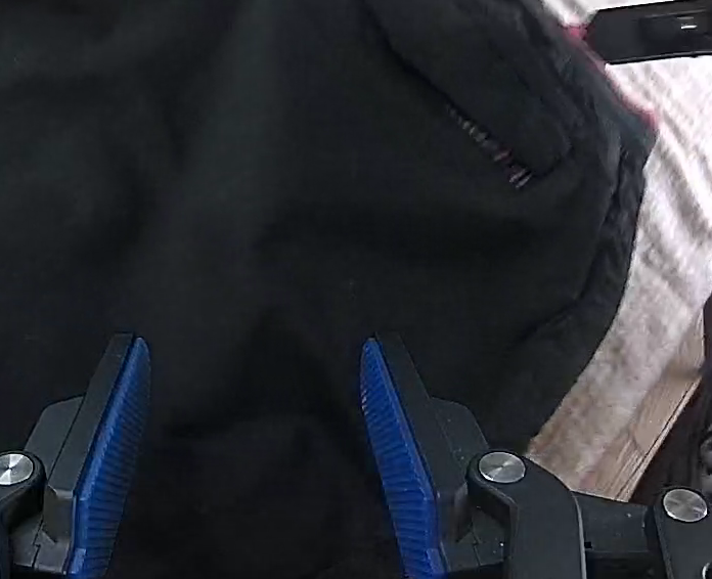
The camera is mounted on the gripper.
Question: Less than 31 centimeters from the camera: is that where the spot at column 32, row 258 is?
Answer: yes

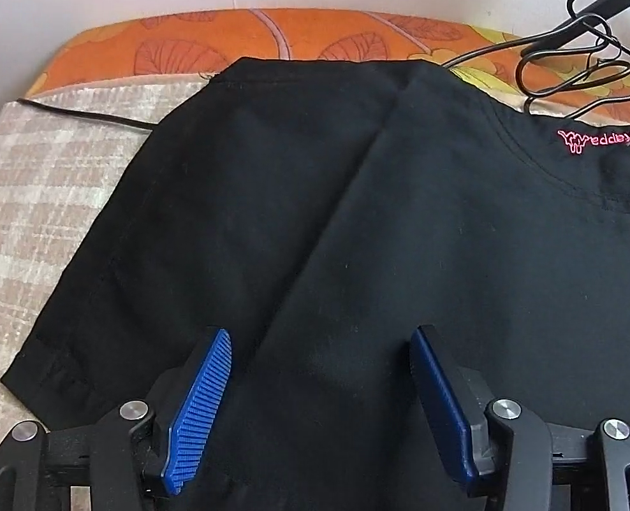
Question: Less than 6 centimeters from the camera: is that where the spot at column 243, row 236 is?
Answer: no

